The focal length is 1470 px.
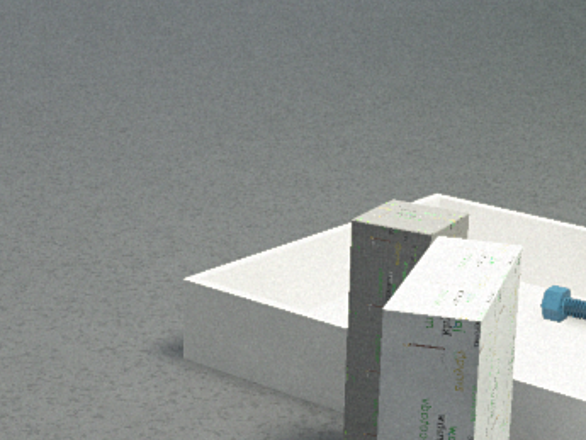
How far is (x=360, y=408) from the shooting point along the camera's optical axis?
110.5cm

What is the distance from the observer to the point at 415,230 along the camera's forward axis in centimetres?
104.8

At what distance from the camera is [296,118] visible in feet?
7.58

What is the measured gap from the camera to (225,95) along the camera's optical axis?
245.9 cm

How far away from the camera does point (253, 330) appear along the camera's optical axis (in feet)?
4.17

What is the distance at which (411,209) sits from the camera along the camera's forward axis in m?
1.10

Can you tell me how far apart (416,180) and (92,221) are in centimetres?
45.8

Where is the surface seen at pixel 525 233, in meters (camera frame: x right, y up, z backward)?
(0.245, -0.015, -1.536)

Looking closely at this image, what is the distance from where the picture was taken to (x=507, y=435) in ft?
3.39

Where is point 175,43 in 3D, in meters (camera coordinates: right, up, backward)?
(-0.233, 0.353, -2.942)

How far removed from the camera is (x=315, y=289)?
1.45 meters

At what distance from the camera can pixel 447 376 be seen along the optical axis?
34.52 inches

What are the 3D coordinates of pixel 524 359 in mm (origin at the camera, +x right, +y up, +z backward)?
(212, -128, -1339)
